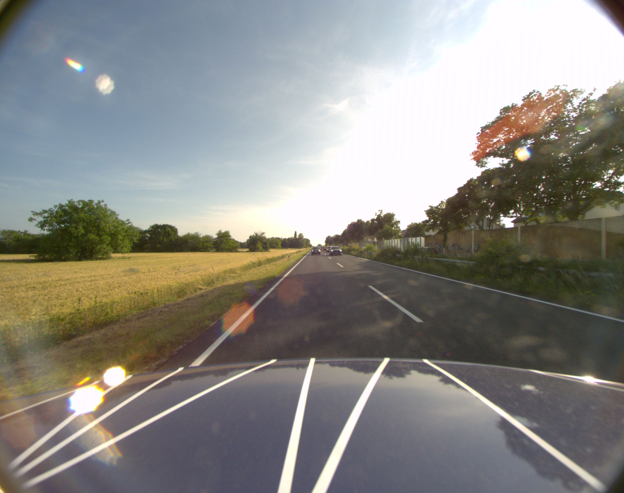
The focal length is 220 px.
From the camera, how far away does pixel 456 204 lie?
32271mm

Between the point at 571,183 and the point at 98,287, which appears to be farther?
the point at 571,183

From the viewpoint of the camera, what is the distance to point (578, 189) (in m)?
21.5

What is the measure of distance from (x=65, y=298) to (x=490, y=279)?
17.1 meters

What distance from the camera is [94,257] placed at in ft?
109

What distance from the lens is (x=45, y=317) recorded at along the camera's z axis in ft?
19.0

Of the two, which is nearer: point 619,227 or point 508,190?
point 619,227

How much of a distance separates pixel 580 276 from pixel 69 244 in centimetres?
5130

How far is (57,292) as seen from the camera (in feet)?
33.6

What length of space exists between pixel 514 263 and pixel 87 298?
1652 cm

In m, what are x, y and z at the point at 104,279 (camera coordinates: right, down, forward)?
(-13.77, 1.98, 14.47)

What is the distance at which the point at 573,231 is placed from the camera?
648 inches

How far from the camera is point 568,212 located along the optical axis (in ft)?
68.5

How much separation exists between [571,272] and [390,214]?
2984 inches

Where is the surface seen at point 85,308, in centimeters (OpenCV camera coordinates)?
(-771, 201, 742)

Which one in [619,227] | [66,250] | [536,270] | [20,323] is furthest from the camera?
[66,250]

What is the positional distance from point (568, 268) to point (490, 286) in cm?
208

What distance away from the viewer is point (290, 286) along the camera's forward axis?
9.55 m

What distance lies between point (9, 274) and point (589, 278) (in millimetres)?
32466

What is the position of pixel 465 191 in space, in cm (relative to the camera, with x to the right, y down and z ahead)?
(2073, -773, 2981)

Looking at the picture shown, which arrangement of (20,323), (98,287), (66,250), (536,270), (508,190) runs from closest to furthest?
(20,323) → (536,270) → (98,287) → (508,190) → (66,250)

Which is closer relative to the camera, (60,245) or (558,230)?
(558,230)

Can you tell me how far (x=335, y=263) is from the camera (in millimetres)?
20976
